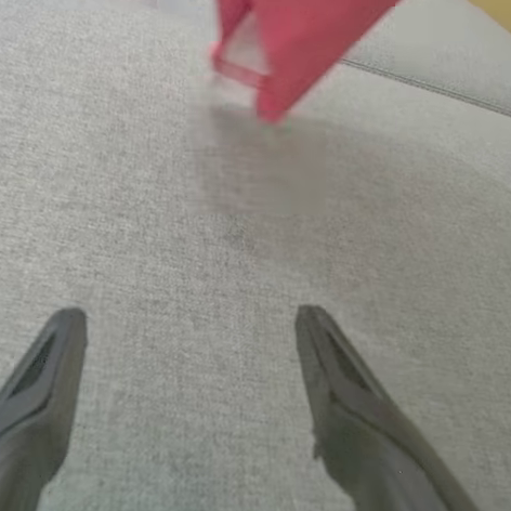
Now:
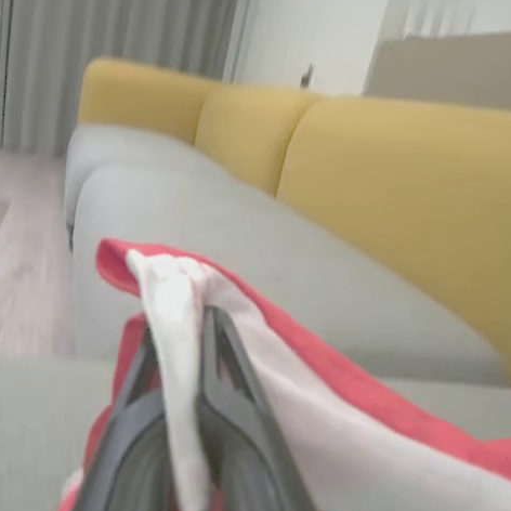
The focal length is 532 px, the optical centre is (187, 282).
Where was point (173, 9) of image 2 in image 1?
out of view
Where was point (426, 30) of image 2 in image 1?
out of view
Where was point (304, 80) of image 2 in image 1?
out of view
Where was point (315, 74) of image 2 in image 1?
out of view
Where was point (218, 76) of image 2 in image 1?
out of view
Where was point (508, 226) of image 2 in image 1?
out of view
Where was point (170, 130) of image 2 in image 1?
out of view
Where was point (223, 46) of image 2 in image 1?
out of view
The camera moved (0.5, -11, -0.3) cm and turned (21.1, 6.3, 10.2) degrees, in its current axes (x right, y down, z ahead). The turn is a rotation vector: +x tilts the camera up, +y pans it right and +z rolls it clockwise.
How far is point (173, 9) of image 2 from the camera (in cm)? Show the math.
Match in image 1: out of view, so can't triangulate
Depth by eye: about 343.1 cm
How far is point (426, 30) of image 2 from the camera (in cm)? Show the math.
Match in image 1: out of view, so can't triangulate
Depth by eye: about 179.5 cm
